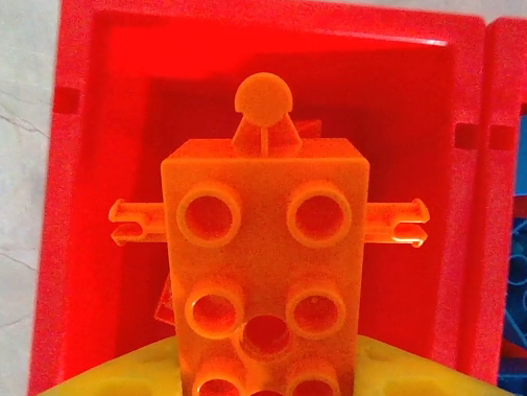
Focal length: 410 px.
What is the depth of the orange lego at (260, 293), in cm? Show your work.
Real size ≈ 4.8 cm
Endpoints: (183, 382), (369, 169)
Size in pixels = √((369 − 183)² + (382 − 169)²) = 283 px
Depth = focal length × real size ÷ size in pixels = 410 × 4.8 ÷ 283 = 7.0 cm
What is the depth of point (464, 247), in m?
0.115
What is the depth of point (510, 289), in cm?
17.7
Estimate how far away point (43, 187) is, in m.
0.187
